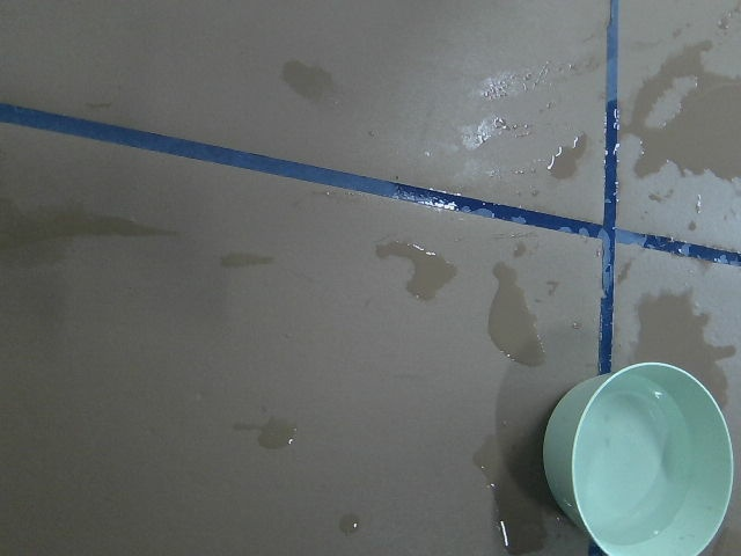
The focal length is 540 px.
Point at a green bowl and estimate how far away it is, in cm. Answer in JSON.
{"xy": [639, 456], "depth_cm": 35.7}
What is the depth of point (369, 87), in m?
0.333
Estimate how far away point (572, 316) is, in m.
0.361
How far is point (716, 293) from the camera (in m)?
0.400
